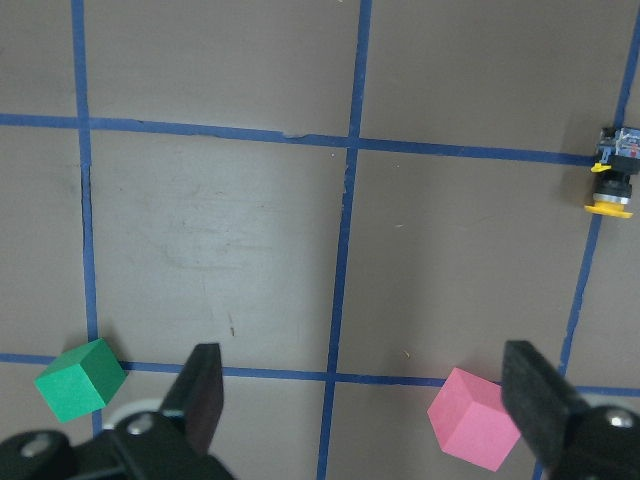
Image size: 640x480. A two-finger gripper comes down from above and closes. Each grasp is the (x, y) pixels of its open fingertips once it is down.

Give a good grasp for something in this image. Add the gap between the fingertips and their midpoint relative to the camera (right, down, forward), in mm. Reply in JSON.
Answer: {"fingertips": [[58, 346], [113, 401]], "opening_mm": 74, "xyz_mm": [-233, 132, 451]}

